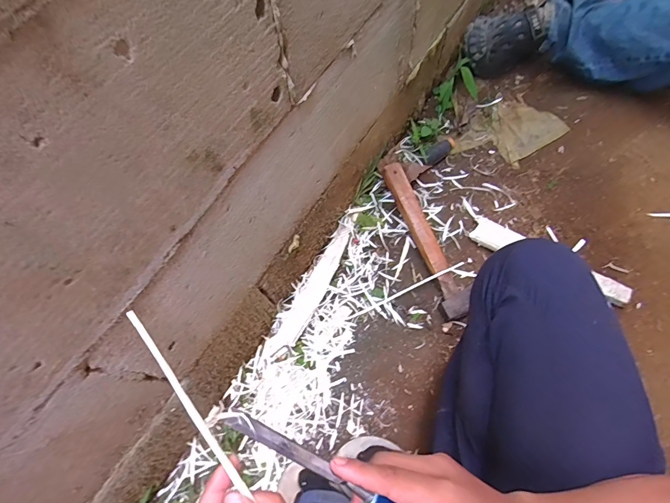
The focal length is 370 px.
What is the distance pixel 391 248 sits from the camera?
736 millimetres

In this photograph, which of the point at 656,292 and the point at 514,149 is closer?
the point at 656,292

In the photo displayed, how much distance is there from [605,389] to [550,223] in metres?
0.463

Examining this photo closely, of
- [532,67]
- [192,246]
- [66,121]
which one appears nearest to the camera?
[66,121]

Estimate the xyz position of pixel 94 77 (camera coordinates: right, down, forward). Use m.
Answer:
(-0.128, -0.093, 0.199)

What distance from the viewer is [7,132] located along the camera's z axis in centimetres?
17.7

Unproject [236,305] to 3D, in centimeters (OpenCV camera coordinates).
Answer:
(-13.4, 7.4, 51.1)

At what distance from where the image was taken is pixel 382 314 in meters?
0.678

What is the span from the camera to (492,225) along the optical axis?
0.708m

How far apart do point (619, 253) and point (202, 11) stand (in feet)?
2.478

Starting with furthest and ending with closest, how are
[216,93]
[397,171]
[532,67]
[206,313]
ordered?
[532,67]
[397,171]
[206,313]
[216,93]

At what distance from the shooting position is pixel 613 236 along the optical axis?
690 mm

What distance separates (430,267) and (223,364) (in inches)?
15.43

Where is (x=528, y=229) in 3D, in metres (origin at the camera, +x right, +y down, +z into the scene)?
(0.380, -0.043, 0.732)

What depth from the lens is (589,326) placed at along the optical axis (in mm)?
351

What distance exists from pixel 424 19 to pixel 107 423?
689mm

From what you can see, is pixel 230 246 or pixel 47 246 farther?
pixel 230 246

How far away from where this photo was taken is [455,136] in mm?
844

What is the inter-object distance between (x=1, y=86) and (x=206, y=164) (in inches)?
5.97

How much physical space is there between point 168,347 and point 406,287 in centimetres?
42.1

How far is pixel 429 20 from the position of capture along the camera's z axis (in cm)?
61.8

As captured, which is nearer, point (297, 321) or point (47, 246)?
point (47, 246)

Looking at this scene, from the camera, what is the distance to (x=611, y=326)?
35.1 centimetres
